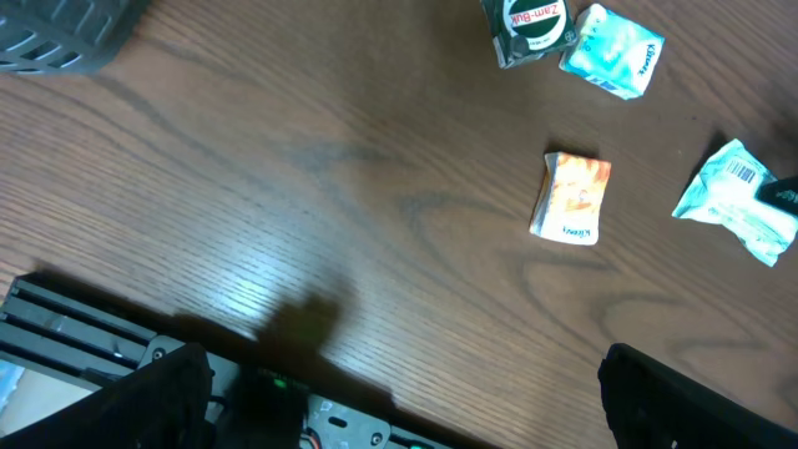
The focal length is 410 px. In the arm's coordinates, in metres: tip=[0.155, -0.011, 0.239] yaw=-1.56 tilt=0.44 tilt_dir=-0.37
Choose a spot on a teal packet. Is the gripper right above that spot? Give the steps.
Teal packet: pixel (614, 57)
Spot straight below the gripper: (349, 249)
Gap right in the picture ≈ 0.218 m
Gap up in the picture ≈ 0.164 m
Picture right, in the arm's axes = (cos(yaw), sin(yaw)) = (cos(-1.56), sin(-1.56)) = (0.011, -1.000)
Picture up, in the arm's axes = (-sin(yaw), cos(yaw)) = (1.000, 0.011)
Move = gap right * picture right + gap up * picture up = 0.218 * (0.011, -1.000) + 0.164 * (1.000, 0.011) = (0.166, -0.216) m
Goal = tip + move = (0.155, -0.011) + (0.166, -0.216) = (0.321, -0.227) m
Length of the move = sqrt(0.166^2 + (-0.216)^2) = 0.272 m
Lined up (within 0.02 m)? 0.272 >= 0.02, so no
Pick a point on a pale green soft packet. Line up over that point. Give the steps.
Pale green soft packet: pixel (718, 201)
Spot straight below the gripper: (349, 249)
Gap right in the picture ≈ 0.351 m
Gap up in the picture ≈ 0.045 m
Picture right, in the arm's axes = (cos(yaw), sin(yaw)) = (cos(-1.56), sin(-1.56)) = (0.011, -1.000)
Picture up, in the arm's axes = (-sin(yaw), cos(yaw)) = (1.000, 0.011)
Move = gap right * picture right + gap up * picture up = 0.351 * (0.011, -1.000) + 0.045 * (1.000, 0.011) = (0.049, -0.351) m
Goal = tip + move = (0.155, -0.011) + (0.049, -0.351) = (0.204, -0.362) m
Length of the move = sqrt(0.049^2 + (-0.351)^2) = 0.354 m
Lined up already (within 0.02 m)? 0.354 >= 0.02, so no
